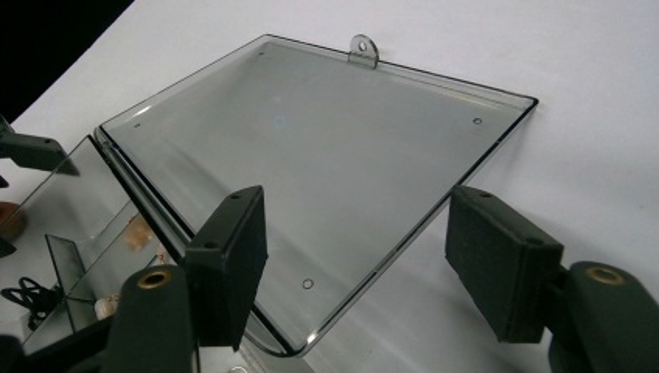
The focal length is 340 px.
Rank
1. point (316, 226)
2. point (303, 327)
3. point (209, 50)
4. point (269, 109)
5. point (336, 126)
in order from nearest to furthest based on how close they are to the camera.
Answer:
point (303, 327) → point (316, 226) → point (336, 126) → point (269, 109) → point (209, 50)

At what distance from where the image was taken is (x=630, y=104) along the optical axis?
116 mm

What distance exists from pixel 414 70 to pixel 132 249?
0.581 ft

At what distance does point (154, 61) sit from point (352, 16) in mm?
206

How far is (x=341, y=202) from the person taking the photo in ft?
0.483

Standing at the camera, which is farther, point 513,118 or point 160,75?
point 160,75

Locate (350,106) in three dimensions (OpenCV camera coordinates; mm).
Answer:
(11, -41, 174)

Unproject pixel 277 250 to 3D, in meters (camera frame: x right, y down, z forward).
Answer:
(-0.023, 0.028, 0.148)

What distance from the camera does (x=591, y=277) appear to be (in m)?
0.062

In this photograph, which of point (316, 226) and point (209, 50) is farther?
point (209, 50)

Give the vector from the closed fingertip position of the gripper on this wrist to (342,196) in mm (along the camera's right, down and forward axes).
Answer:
(-3, -2, 36)

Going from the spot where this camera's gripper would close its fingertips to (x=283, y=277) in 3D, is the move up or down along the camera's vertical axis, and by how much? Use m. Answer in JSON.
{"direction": "down", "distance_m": 0.031}

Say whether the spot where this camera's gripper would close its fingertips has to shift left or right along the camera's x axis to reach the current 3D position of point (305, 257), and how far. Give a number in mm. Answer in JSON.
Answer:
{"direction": "left", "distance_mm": 19}

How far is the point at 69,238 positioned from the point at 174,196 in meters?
0.072

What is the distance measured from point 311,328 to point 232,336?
0.215ft

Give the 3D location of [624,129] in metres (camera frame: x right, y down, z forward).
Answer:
(0.099, -0.019, 0.113)

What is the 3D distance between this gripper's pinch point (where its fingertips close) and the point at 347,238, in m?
0.029

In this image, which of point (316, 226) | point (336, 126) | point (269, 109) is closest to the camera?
point (316, 226)

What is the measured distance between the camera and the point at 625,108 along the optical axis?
116 mm

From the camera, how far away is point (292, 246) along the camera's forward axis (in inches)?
5.75

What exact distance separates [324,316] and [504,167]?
8.7 cm

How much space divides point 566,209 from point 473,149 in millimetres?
38

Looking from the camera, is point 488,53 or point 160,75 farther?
point 160,75

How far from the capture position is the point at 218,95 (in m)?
0.234

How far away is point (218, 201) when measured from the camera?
7.02 inches

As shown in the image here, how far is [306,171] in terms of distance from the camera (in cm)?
16.5

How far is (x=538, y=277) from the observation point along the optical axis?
0.067 m
